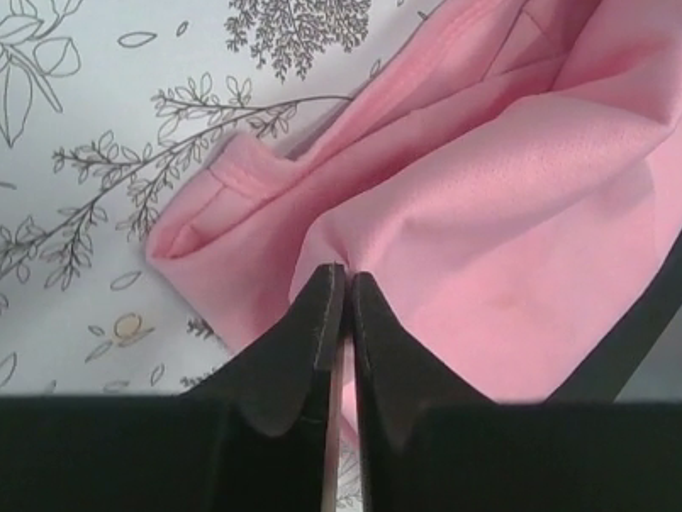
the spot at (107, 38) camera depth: 5.7 inches.
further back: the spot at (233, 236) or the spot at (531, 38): The spot at (531, 38).
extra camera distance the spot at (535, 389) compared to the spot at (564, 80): 2.0 inches.
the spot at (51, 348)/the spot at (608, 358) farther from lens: The spot at (608, 358).
